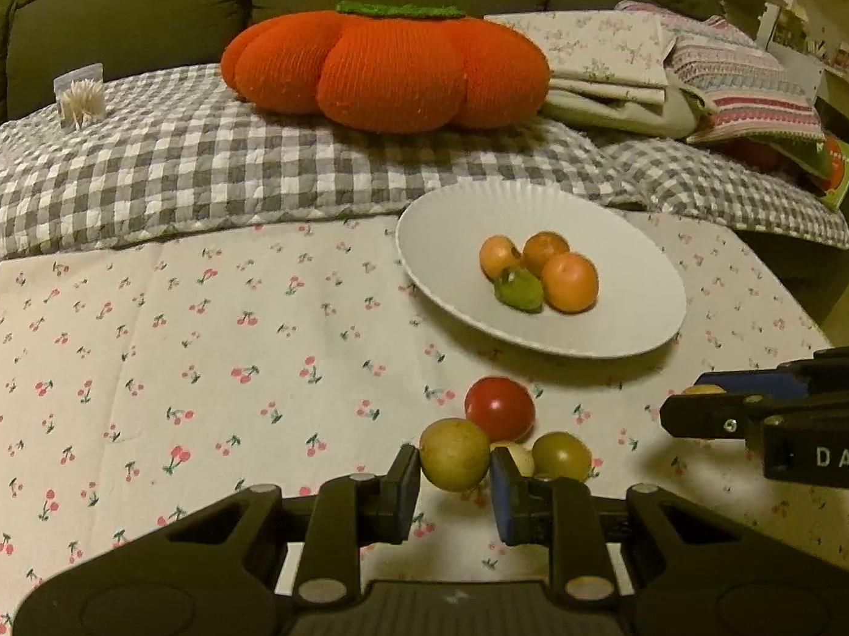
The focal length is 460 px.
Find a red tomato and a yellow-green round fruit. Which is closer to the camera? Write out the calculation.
Red tomato: pixel (499, 408), depth ≈ 22.8 cm
Yellow-green round fruit: pixel (454, 449), depth ≈ 14.3 cm
Depths: 14.3 < 22.8
Answer: yellow-green round fruit
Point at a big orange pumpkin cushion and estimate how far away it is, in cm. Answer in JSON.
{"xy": [388, 68], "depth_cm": 31.9}
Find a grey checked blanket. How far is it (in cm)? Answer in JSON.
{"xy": [217, 166], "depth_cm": 32.6}
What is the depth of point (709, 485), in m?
0.233
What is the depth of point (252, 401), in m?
0.234
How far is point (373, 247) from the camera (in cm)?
34.6
